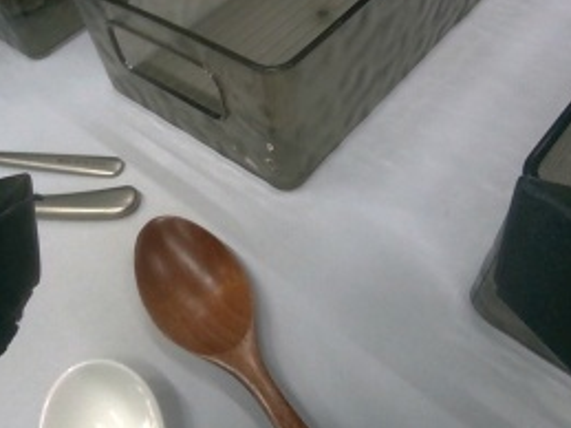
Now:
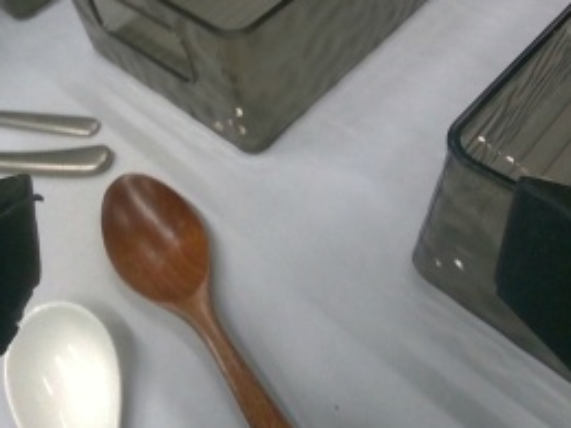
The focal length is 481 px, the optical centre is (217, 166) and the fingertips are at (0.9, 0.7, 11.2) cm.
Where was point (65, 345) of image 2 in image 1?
[106, 409]
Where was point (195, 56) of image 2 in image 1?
[228, 92]
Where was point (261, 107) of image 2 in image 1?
[296, 142]
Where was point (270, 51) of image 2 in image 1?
[308, 86]
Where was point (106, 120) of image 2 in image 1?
[129, 159]
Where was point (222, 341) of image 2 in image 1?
[275, 397]
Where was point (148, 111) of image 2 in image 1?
[173, 149]
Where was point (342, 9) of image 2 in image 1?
[376, 40]
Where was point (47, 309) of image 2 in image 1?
[83, 368]
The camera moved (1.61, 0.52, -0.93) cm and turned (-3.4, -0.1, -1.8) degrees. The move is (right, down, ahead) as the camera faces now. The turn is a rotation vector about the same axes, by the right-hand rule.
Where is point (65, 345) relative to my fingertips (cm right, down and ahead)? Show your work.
In image 1: (106, 409)
Lens distortion: small
Corrected for the turn = (106, 409) rotated by (3.4, 0.1, 1.8) degrees = (103, 371)
Shift in x = 103 - 65 = 38 px
Pixels from centre = 103 - 217 = -114 px
Depth = (focal length * move right - pixels from centre * move ahead) / shift = (481 * 1.61 - (-114) * (-0.93)) / 38 = (774.41 - 106.02) / 38 = 668.39 / 38 = 17.6 cm
Right of the camera = (x - centre x) * depth / focal length = (65 - 217) * 17.6 / 481 = -5.6 cm
Down from the camera = (y - centre y) * depth / focal length = (345 - 166) * 17.6 / 481 = 6.5 cm
Offset = (right, down, depth) - fingertips = (-5.6, 6.5, 17.6) - (0.9, 0.7, 11.2) = (-6.5, 5.8, 6.4) cm
Between the fingers? no
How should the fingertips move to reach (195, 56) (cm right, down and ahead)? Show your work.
In image 1: (228, 92)
Lens distortion: small
Corrected for the turn = (228, 92) rotated by (3.4, 0.1, 1.8) degrees = (232, 63)
Shift in x = 232 - 195 = 37 px
Pixels from centre = 232 - 217 = 15 px
Depth = (focal length * move right - pixels from centre * move ahead) / shift = (481 * 1.61 - 15 * (-0.93)) / 37 = (774.41 - (-13.95)) / 37 = 788.36 / 37 = 21.3 cm
Right of the camera = (x - centre x) * depth / focal length = (195 - 217) * 21.3 / 481 = -1.0 cm
Down from the camera = (y - centre y) * depth / focal length = (56 - 166) * 21.3 / 481 = -4.9 cm
Offset = (right, down, depth) - fingertips = (-1.0, -4.9, 21.3) - (0.9, 0.7, 11.2) = (-1.9, -5.6, 10.1) cm
Between the fingers? no
